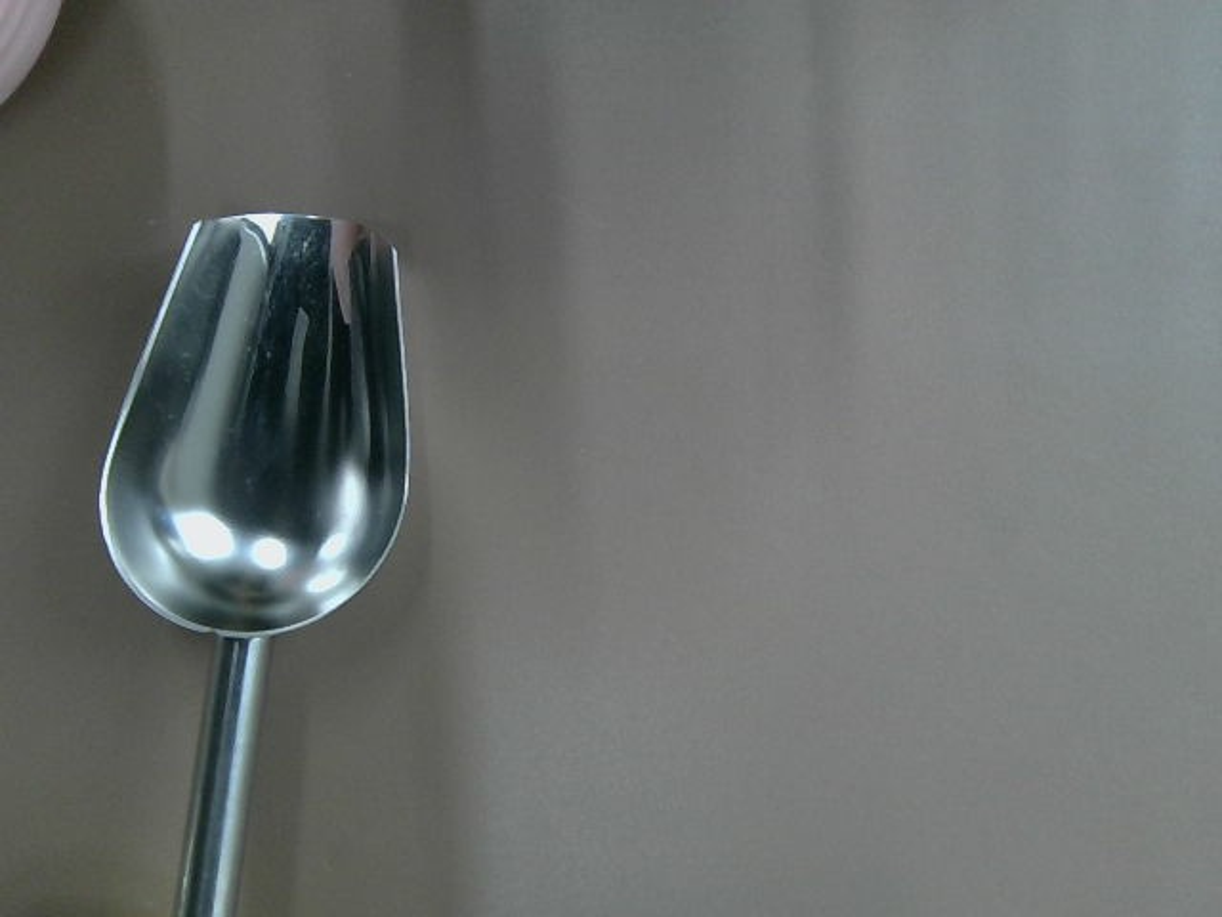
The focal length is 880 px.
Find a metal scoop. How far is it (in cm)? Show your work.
Pixel: (252, 497)
Endpoints: (102, 515), (351, 597)
Size in the image = sqrt((351 - 102)^2 + (597 - 515)^2) = 262 px
Actual size: about 8.1 cm
Distance = focal length * actual size / size in the image = 880 * 8.1 / 262 = 27.2 cm
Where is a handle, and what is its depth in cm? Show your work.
Pixel: (239, 663)
Endpoints: (195, 773), (248, 781)
Size in the image = sqrt((248 - 195)^2 + (781 - 773)^2) = 54 px
Actual size: about 1.7 cm
Distance = focal length * actual size / size in the image = 880 * 1.7 / 54 = 27.7 cm
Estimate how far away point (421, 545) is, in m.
0.327
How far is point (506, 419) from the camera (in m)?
0.326
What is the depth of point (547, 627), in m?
0.329
